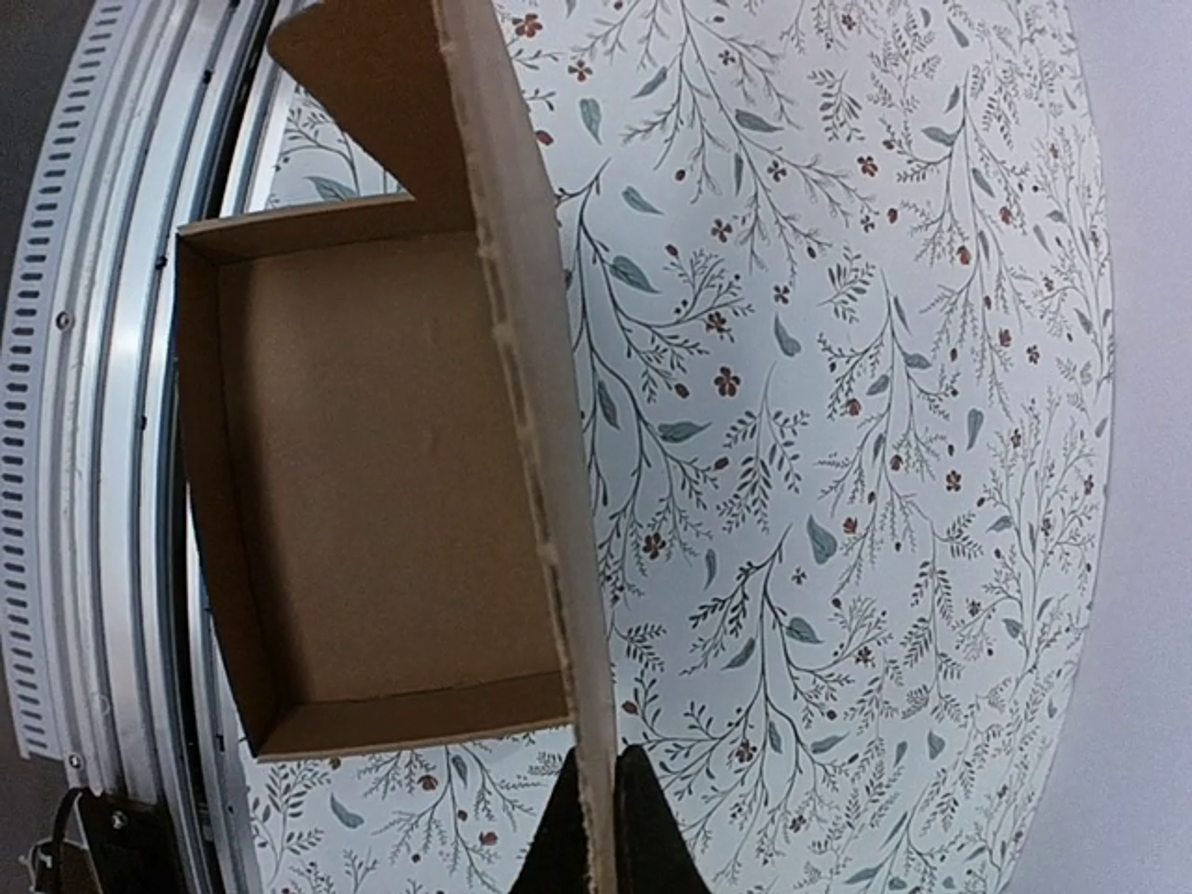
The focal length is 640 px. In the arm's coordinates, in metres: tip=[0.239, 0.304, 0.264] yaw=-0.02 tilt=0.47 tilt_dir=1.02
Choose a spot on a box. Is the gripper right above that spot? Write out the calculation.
Box: at (386, 474)
Where the gripper would land: (488, 528)
Offset right in the image ≈ -0.054 m
Offset up in the image ≈ 0.032 m
Image right, in the arm's axes = (cos(yaw), sin(yaw)) = (cos(-0.02), sin(-0.02)) = (1.000, -0.020)
Image up, in the arm's axes = (-sin(yaw), cos(yaw)) = (0.020, 1.000)
Move = offset right × image right + offset up × image up = -0.054 × (1.000, -0.020) + 0.032 × (0.020, 1.000) = (-0.053, 0.033) m
Goal = tip + move = (0.239, 0.304) + (-0.053, 0.033) = (0.186, 0.337) m
Length of the move = √((-0.053)² + 0.033²) = 0.062 m
Lined up (within 0.02 m)? 0.062 ≥ 0.02, so no
